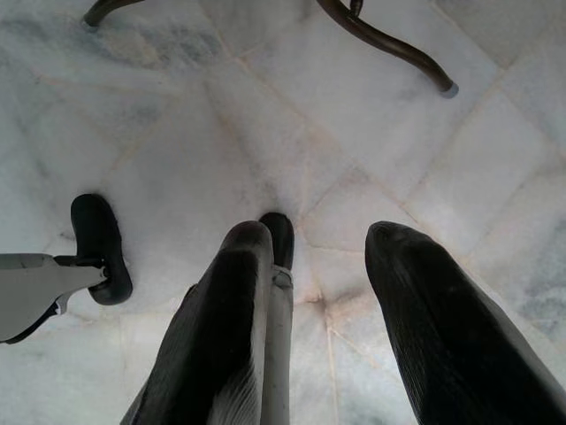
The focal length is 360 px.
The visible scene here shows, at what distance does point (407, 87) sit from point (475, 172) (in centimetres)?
19.1

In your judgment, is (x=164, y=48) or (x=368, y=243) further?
(x=164, y=48)

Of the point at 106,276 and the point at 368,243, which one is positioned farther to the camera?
the point at 106,276

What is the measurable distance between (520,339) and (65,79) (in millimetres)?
749

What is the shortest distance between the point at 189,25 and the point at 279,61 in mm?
169

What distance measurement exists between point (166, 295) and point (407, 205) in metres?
0.457

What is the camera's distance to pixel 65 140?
62.9 cm

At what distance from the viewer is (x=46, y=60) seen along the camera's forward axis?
2.050 feet

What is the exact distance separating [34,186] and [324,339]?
0.584 m

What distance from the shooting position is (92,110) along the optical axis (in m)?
0.627

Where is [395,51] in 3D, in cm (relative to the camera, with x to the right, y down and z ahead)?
(16.2, -22.7, 52.1)

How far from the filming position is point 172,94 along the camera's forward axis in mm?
624

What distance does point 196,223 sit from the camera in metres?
0.634

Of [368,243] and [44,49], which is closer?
[368,243]

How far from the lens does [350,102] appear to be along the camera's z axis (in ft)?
2.036

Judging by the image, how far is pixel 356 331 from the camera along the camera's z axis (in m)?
0.636

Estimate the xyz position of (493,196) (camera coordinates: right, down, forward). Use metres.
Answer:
(0.368, -0.019, 0.628)

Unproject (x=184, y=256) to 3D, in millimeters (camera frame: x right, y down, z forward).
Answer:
(-179, 87, 637)

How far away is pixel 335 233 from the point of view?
24.78 inches

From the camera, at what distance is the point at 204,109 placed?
0.624 m

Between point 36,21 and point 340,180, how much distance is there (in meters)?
0.598
